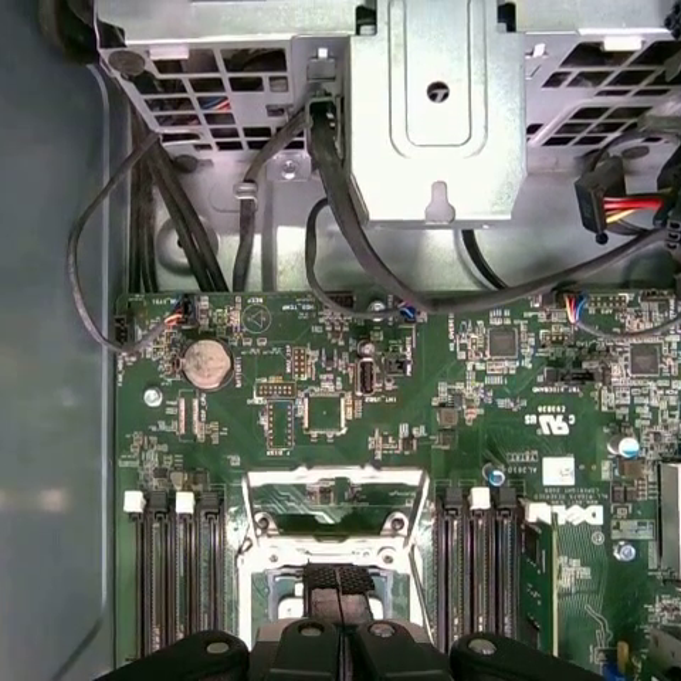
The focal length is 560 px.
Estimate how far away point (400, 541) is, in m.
0.22
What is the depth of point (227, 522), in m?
0.23
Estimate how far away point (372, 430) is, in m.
0.23
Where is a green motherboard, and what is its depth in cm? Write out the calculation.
Position in the image: (502, 446)
Endpoints: (115, 481), (677, 487)
Apparent size = sqrt((677 - 115)^2 + (487 - 481)^2) = 562 px
Real size: about 22.9 cm
Depth = focal length * real size / apparent size = 560 * 22.9 / 562 = 22.8 cm
